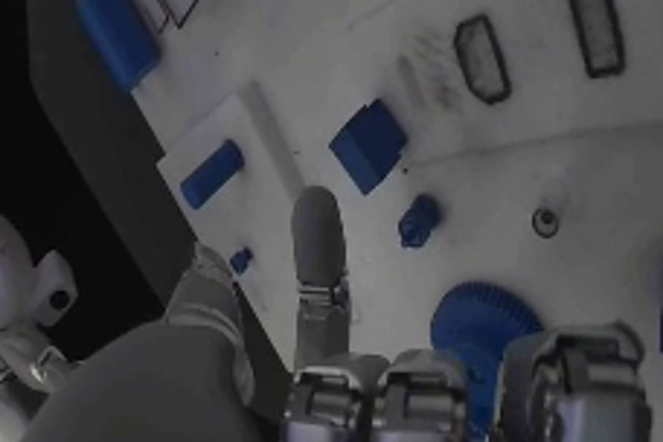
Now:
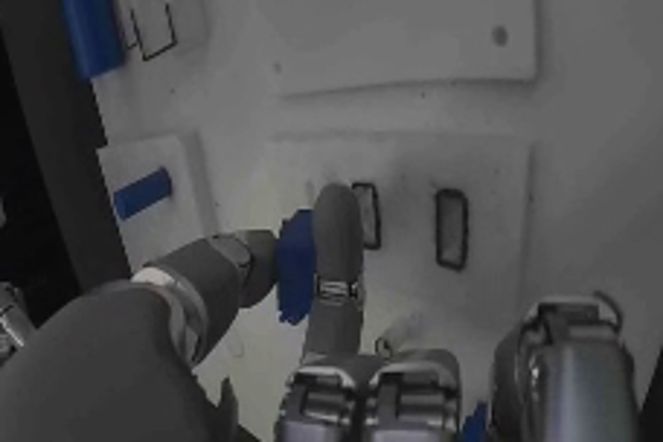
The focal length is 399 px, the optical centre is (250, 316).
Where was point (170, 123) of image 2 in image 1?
[223, 89]
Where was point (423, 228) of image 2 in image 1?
[561, 37]
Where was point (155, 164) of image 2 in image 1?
[217, 140]
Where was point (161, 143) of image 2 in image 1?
[219, 114]
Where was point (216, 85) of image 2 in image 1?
[264, 15]
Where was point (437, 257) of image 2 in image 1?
[587, 68]
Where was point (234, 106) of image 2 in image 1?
[289, 26]
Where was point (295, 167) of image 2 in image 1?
[380, 48]
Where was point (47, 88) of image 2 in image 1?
[95, 132]
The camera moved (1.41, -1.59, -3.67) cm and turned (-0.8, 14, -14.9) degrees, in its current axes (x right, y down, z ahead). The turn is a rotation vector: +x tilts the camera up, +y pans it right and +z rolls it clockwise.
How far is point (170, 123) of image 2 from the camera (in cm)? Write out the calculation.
Same point in image 1: (223, 89)
Lens distortion: too large to triangulate
Depth ≈ 25.5 cm
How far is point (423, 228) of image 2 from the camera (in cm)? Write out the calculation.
Same point in image 1: (561, 37)
Lens distortion: too large to triangulate
Depth ≈ 13.7 cm
